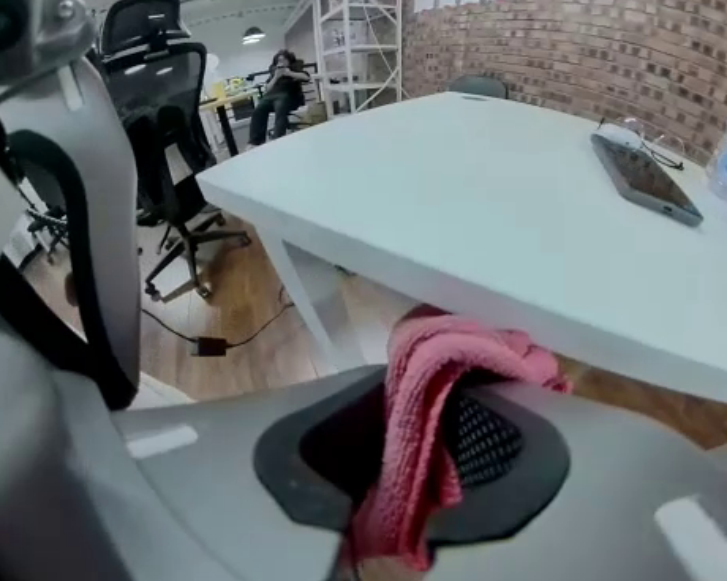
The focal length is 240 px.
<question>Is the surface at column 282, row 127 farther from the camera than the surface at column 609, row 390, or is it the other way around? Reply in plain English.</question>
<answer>The surface at column 282, row 127, it's more distant.</answer>
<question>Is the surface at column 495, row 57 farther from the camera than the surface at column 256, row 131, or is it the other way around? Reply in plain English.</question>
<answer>The surface at column 256, row 131, it's more distant.</answer>
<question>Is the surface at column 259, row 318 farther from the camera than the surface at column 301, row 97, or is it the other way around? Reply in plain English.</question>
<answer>The surface at column 301, row 97, it's more distant.</answer>
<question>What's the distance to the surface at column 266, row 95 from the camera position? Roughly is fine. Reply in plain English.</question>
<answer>Roughly 7 ft from the viewpoint.</answer>
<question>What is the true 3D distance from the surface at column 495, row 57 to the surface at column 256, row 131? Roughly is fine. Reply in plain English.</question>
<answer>About 8 ft, straight-line.</answer>
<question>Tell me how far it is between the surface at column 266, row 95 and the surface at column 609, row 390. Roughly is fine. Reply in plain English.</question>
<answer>Around 12 ft, point to point.</answer>
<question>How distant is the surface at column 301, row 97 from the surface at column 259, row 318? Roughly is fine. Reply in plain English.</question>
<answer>That's roughly 10 ft.</answer>
